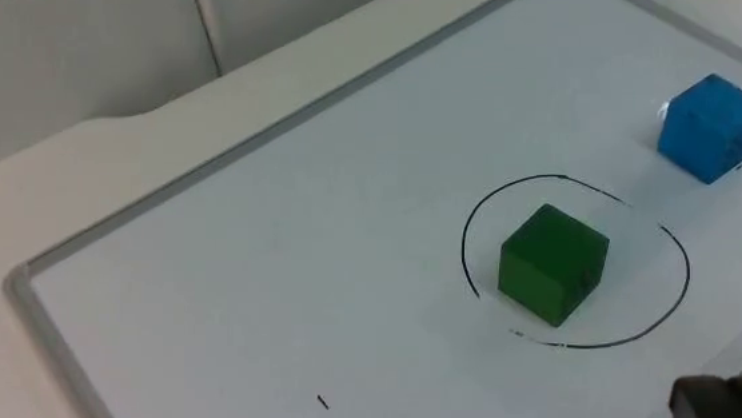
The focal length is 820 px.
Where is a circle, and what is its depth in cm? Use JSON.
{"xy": [673, 302], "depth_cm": 53.9}
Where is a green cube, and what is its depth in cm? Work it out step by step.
Pixel: (553, 265)
Opposite edges: (523, 303), (579, 222)
Apparent span = sqrt((579 - 523)**2 + (303 - 222)**2) = 98 px
Actual span ~ 6.5 cm
Depth = focal length * actual span / apparent span = 820 * 6.5 / 98 = 54.4 cm
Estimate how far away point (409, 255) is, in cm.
58.0
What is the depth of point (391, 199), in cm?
61.7
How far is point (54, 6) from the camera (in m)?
0.639
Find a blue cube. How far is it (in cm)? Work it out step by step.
Pixel: (714, 127)
Opposite edges: (682, 170), (735, 84)
Apparent span = sqrt((735 - 682)**2 + (170 - 84)**2) = 101 px
Actual span ~ 7.2 cm
Depth = focal length * actual span / apparent span = 820 * 7.2 / 101 = 58.5 cm
